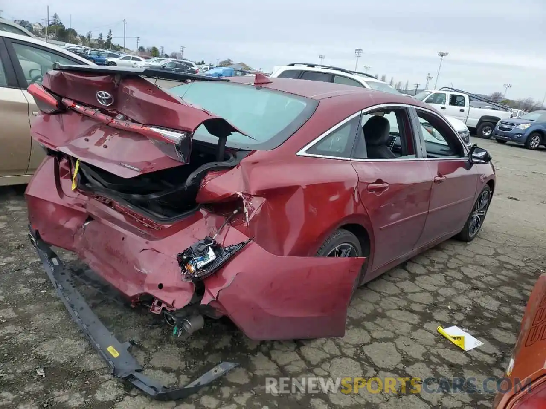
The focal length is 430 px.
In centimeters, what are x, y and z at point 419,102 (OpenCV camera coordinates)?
(127, -89, 371)

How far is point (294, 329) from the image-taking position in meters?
2.22

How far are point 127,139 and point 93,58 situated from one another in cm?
3374

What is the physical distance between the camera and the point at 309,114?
8.57 ft

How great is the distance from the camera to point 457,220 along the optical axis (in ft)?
13.9

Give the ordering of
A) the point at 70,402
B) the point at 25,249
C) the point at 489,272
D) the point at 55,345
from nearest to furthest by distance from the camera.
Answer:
the point at 70,402
the point at 55,345
the point at 25,249
the point at 489,272

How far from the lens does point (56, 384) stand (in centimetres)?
216

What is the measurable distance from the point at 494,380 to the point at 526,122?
16918 millimetres

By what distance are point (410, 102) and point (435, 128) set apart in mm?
642

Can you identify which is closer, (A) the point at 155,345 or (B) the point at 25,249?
(A) the point at 155,345

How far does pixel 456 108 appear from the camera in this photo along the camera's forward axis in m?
17.5

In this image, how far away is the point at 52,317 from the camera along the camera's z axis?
8.82ft

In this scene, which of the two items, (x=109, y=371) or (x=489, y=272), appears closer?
(x=109, y=371)

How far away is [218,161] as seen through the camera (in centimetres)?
227

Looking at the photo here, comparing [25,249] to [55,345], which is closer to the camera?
[55,345]

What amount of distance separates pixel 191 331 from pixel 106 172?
1.08 meters

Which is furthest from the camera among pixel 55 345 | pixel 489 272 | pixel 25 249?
pixel 489 272

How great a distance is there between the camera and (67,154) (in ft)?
7.86

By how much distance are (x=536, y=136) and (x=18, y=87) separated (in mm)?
17740

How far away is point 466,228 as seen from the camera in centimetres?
472

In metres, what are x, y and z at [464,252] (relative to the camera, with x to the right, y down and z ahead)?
(2.07, 0.52, 4.64)

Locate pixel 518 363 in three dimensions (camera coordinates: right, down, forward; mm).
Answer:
(921, 597, 1608)

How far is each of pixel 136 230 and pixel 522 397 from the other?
6.23 ft
